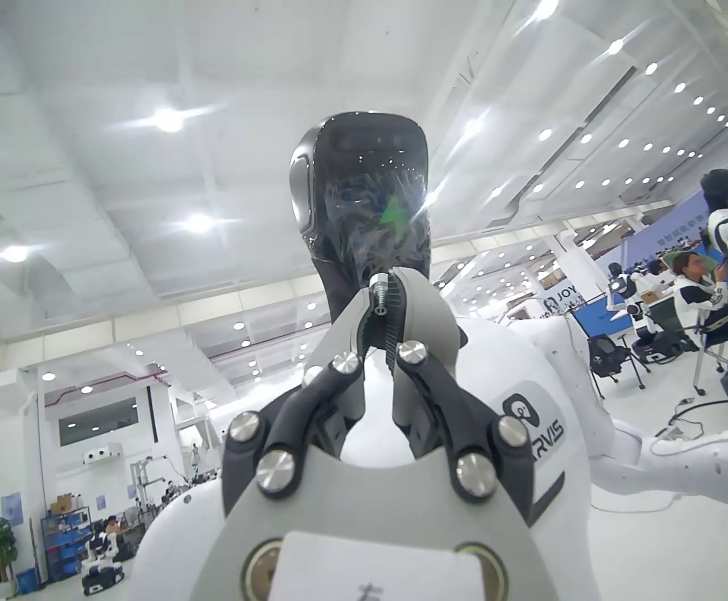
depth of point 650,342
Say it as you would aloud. Three hundred thirty-one centimetres
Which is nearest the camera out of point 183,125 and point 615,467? Point 615,467
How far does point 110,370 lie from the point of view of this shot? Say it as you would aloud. Four hundred seventy-six centimetres
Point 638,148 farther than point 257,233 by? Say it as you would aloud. One hundred thirty-nine centimetres
